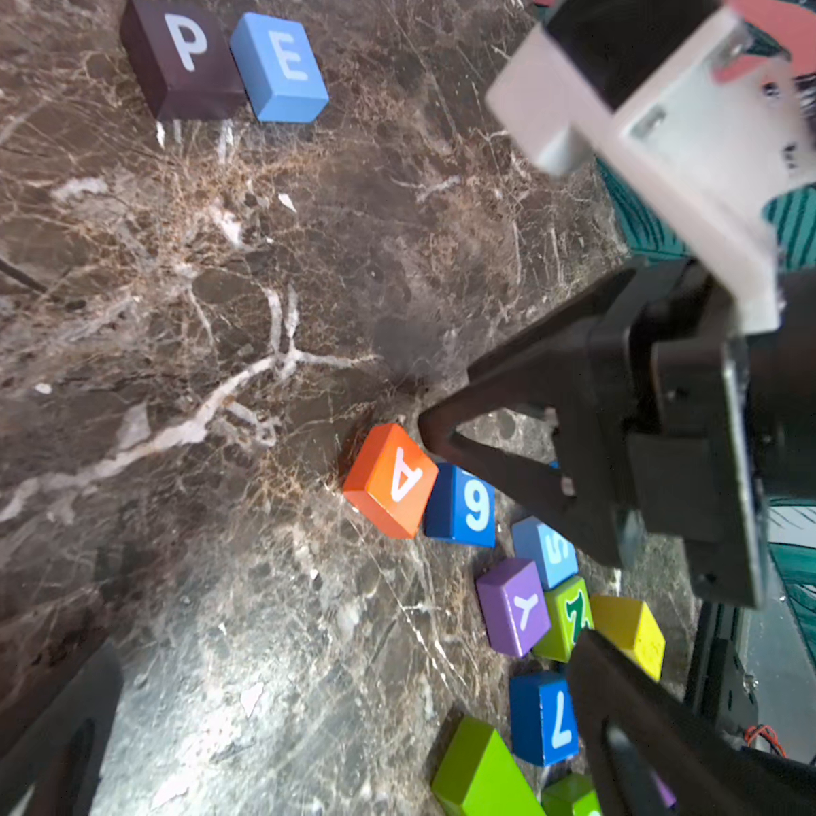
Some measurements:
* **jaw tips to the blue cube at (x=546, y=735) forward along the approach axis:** 5.0 centimetres.
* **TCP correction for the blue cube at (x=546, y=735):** Right by 8.7 centimetres, then down by 12.1 centimetres.
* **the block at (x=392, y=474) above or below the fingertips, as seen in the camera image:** Above.
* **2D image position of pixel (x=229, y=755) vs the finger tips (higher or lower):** Lower.
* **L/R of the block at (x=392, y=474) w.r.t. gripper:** Right.
